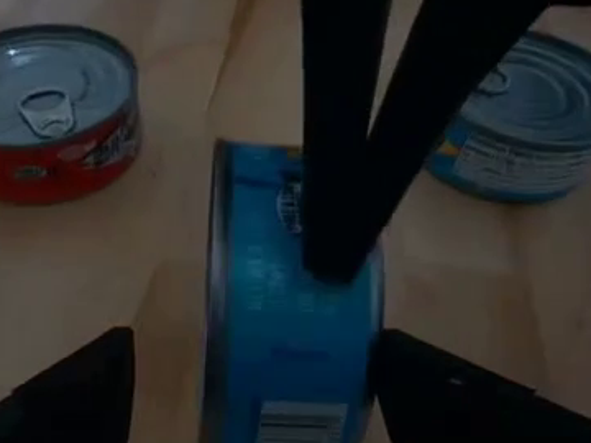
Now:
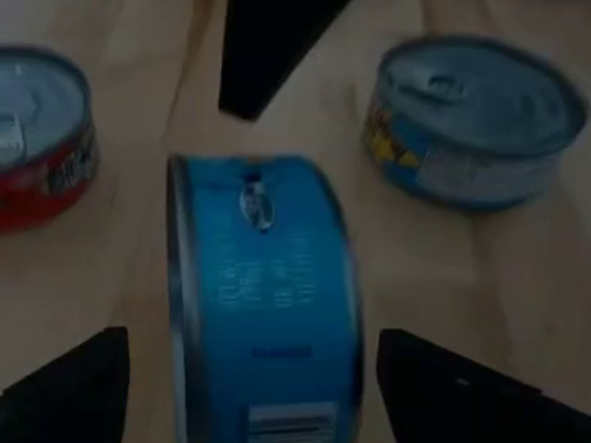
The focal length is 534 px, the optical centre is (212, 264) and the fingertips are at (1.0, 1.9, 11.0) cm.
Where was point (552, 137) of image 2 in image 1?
out of view
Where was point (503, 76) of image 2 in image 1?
[548, 68]
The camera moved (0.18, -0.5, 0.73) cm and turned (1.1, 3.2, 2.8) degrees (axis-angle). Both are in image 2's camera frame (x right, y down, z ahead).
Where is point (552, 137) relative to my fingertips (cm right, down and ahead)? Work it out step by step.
In image 1: out of view, so can't triangulate
Estimated depth ~ 20.7 cm
Right of the camera ~ 13.4 cm
Down from the camera ~ -5.0 cm
Offset = (right, down, depth) - fingertips = (13.4, -5.0, 20.7) - (1.0, 1.9, 11.0) = (12.4, -6.9, 9.7) cm
Between the fingers? no
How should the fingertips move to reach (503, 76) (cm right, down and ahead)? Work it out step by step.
In image 1: (548, 68)
Lens distortion: small
With the camera's turn undone = (548, 68) rotated by (-1.1, -3.2, -2.8) degrees = (496, 71)
Disparity in x = 496 - 503 = -7 px, too small to triangulate
Estimated depth ~ 23.1 cm
Right of the camera = (x - centre x) * depth / focal length = (503 - 212) * 23.1 / 534 = 12.6 cm
Down from the camera = (y - centre y) * depth / focal length = (76 - 264) * 23.1 / 534 = -8.1 cm
Offset = (right, down, depth) - fingertips = (12.6, -8.1, 23.1) - (1.0, 1.9, 11.0) = (11.6, -10.0, 12.1) cm
Between the fingers? no
